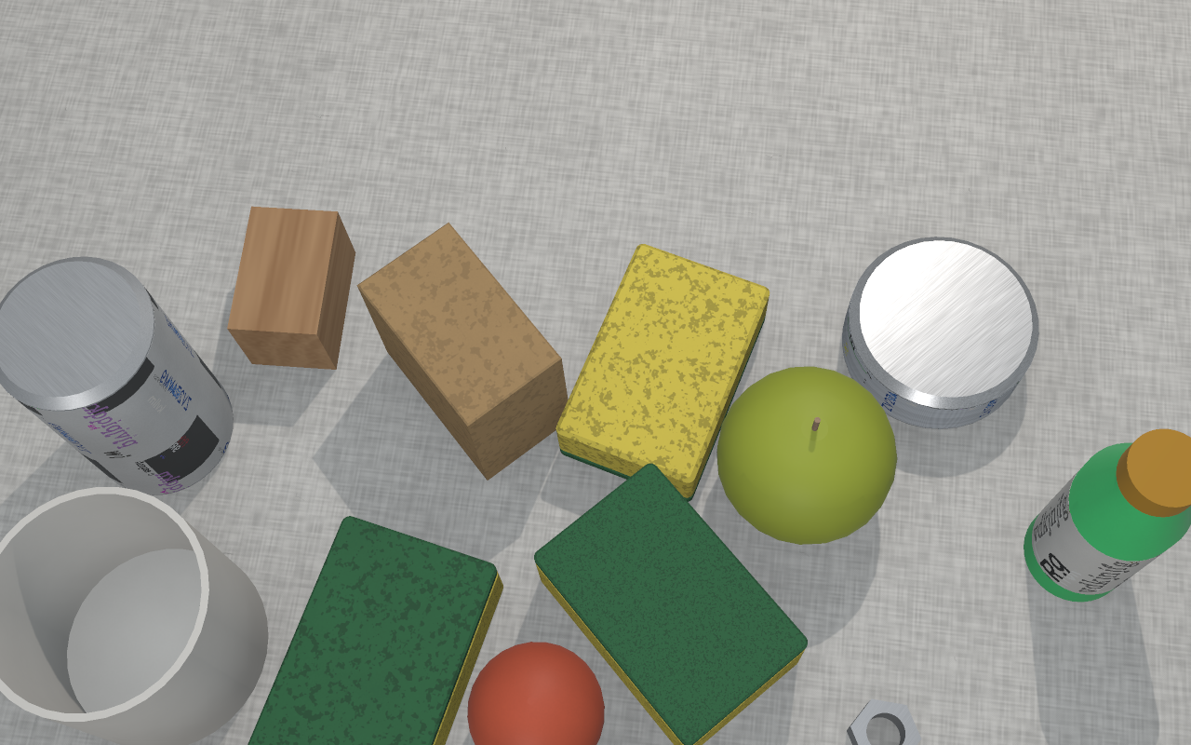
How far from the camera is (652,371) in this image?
2.079ft

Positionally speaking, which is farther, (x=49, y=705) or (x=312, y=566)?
(x=312, y=566)

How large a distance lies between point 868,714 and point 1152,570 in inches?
5.77

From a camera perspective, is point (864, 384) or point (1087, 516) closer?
point (1087, 516)

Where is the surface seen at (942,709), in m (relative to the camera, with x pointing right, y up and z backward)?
(0.149, -0.144, -0.606)

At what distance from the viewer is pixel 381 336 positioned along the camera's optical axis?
2.138 ft

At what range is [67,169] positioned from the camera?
0.72 metres

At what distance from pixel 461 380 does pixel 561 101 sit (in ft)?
0.66

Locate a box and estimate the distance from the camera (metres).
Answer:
(467, 349), 0.593 metres

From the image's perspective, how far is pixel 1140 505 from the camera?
1.700 ft

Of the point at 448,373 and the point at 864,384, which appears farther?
the point at 864,384

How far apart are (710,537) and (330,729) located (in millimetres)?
176

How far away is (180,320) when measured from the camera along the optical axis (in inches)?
27.07

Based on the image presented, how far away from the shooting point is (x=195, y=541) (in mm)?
552

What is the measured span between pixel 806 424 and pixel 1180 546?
189 mm

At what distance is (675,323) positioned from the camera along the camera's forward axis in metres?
0.64

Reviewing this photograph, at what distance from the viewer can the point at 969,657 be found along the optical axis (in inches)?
24.17

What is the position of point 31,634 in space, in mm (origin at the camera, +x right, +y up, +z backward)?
(-236, -109, -589)
